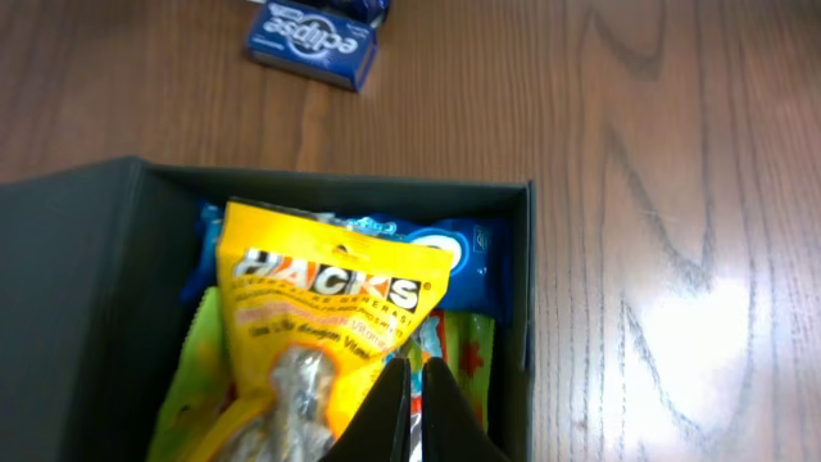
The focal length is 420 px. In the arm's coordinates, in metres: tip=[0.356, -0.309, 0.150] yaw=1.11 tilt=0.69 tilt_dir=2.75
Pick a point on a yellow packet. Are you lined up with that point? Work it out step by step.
Yellow packet: at (331, 290)
Going straight down, the gripper lands at: (424, 351)
Error right in the image ≈ -0.043 m
Error up in the image ≈ 0.029 m
Image right, in the arm's axes = (cos(yaw), sin(yaw)) = (cos(1.11), sin(1.11)) = (0.445, 0.896)
Image up, in the arm's axes = (-sin(yaw), cos(yaw)) = (-0.896, 0.445)
Move = error right * image right + error up * image up = -0.043 * (0.445, 0.896) + 0.029 * (-0.896, 0.445) = (-0.045, -0.026) m
New position = tip + move = (0.356, -0.309) + (-0.045, -0.026) = (0.311, -0.335) m
Length of the move = sqrt((-0.045)^2 + (-0.026)^2) = 0.052 m
Lined up (within 0.02 m)? 0.052 >= 0.02, so no
